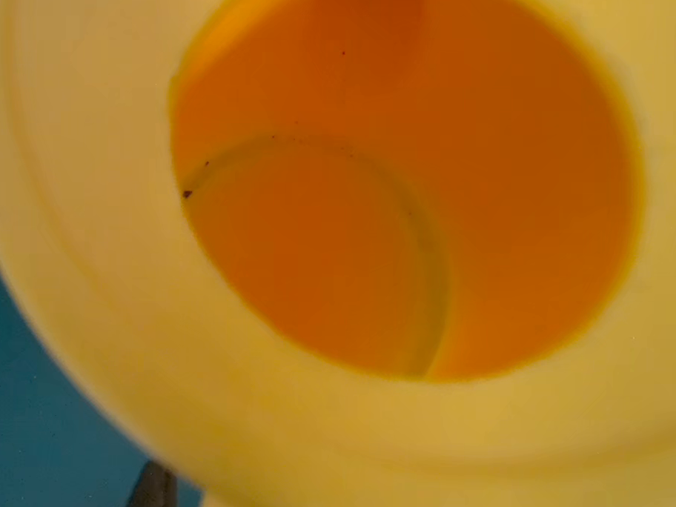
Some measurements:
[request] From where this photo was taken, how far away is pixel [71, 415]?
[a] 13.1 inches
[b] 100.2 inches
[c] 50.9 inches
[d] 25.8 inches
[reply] a
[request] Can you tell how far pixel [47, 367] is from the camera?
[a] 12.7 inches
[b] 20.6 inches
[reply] a
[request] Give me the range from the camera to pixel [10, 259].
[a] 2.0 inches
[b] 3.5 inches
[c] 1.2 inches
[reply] a
